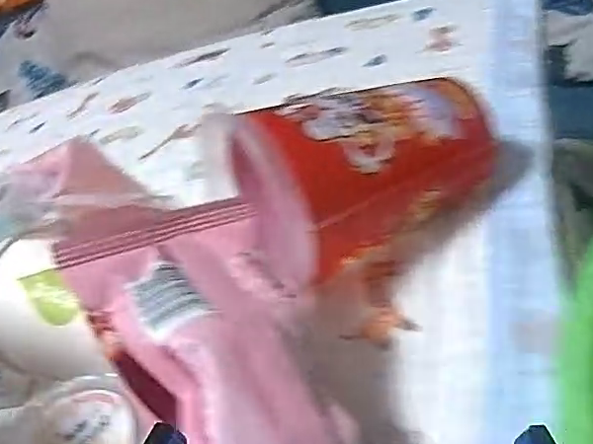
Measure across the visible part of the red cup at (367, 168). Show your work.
Physical size: about 6.5 cm
Edge pixels: (339, 91), (393, 240)
Apparent size = sqrt((393 - 339)^2 + (240 - 91)^2) = 158 px
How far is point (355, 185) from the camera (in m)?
0.23
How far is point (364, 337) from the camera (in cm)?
23.9
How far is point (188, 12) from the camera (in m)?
1.13
